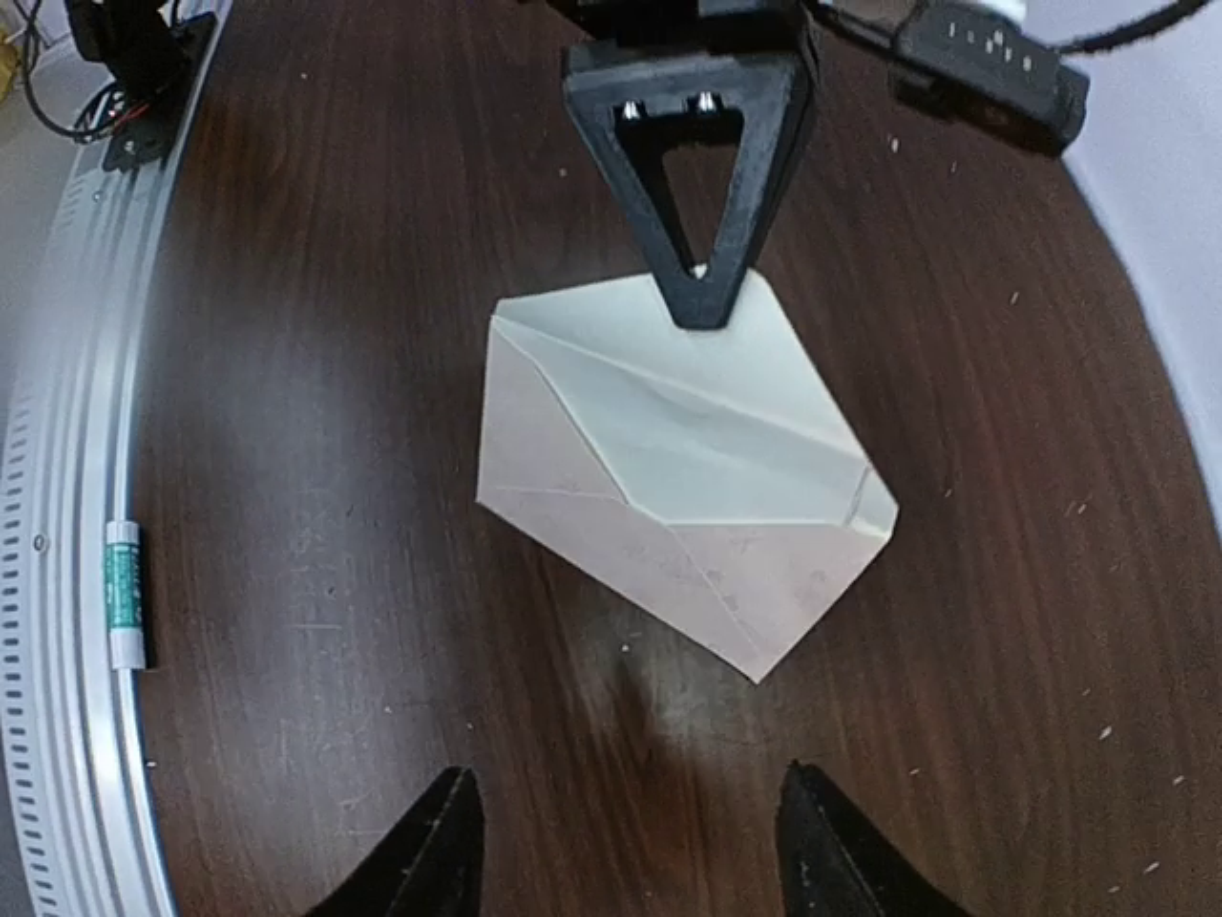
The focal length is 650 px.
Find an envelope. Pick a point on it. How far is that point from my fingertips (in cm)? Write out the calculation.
Where the fingertips would meet: pixel (630, 801), depth ≈ 9.2 cm
Envelope: pixel (690, 467), depth ≈ 19.6 cm
Ahead = object depth - fingertip depth = 19.6 - 9.2 = 10.4 cm
Right of the fingertips ≈ 1.9 cm
Down from the fingertips ≈ -5.1 cm
Distance = sqrt(ahead^2 + right^2 + down^2) = sqrt(10.4^2 + 1.9^2 + (-5.1)^2) = 11.7 cm
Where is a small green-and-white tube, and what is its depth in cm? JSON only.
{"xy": [125, 621], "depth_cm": 26.9}
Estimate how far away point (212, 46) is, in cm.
42.8
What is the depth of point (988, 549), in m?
0.316
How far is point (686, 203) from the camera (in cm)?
37.4
